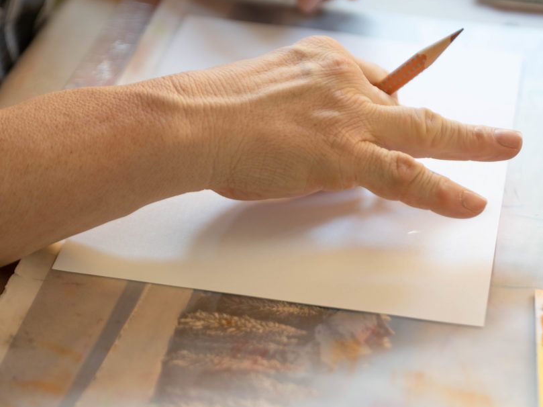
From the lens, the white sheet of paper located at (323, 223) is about 28.3 inches away.
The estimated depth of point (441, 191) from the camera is 27.5 inches.
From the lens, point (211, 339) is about 25.7 inches away.
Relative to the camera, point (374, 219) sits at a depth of 28.3 inches.
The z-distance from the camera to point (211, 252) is 27.7 inches.
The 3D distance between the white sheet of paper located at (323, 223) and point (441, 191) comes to 3.0 inches.
